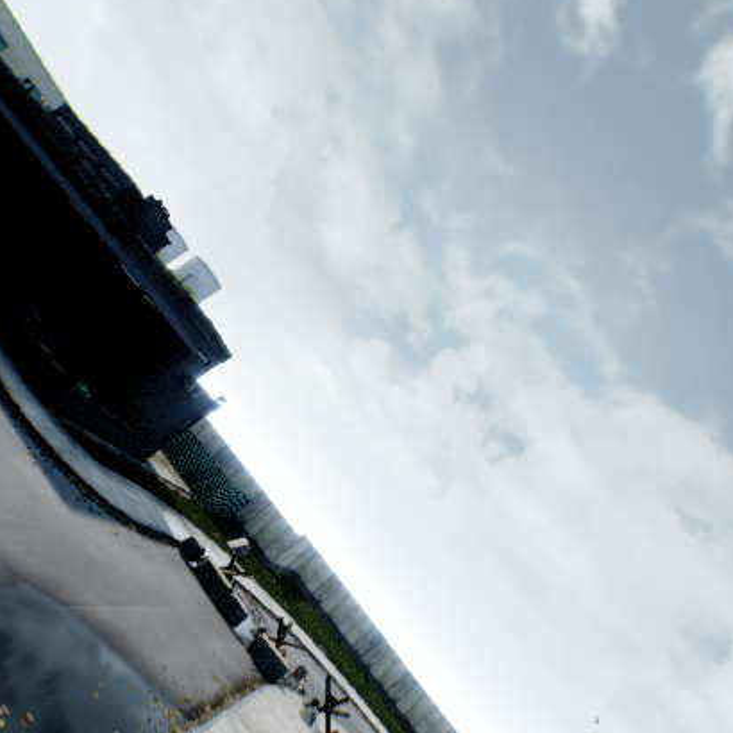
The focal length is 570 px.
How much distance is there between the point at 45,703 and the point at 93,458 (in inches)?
586

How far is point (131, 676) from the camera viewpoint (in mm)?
12909

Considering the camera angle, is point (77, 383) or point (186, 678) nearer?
point (186, 678)

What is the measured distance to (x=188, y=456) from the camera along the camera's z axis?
39.7m

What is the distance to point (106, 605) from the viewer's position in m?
14.5

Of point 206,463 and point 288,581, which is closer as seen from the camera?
point 206,463

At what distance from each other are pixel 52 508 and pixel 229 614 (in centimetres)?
1029

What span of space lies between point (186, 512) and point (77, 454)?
476 inches

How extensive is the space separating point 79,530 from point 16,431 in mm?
3962

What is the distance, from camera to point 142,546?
20783mm

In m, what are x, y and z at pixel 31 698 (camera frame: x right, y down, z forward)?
(-5.62, 5.60, 9.39)

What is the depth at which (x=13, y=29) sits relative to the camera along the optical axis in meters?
39.1

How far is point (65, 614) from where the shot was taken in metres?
12.4

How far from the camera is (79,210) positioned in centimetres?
2366

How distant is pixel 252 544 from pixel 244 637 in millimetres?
19633

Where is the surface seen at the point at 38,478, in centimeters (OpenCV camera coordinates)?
(-958, 335, 1681)

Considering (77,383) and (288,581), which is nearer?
(77,383)

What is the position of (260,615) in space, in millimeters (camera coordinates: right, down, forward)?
(-5750, 13549, 30110)

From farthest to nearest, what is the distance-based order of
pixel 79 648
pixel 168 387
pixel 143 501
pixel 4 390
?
1. pixel 168 387
2. pixel 143 501
3. pixel 4 390
4. pixel 79 648

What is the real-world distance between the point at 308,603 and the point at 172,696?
38.6 metres

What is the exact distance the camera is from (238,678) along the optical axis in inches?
766

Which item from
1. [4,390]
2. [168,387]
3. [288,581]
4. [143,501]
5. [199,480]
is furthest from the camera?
[288,581]

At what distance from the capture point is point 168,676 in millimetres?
14657
